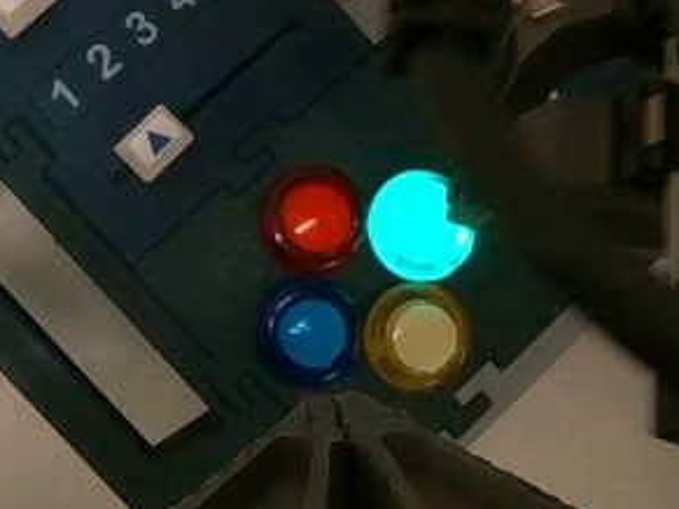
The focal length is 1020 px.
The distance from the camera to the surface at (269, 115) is 31 centimetres.
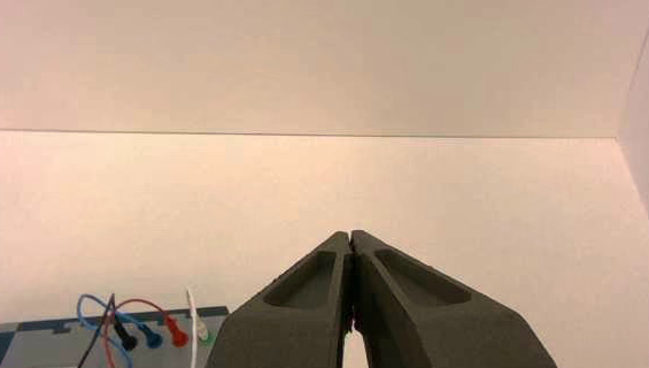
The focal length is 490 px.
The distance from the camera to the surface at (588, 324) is 51 centimetres.
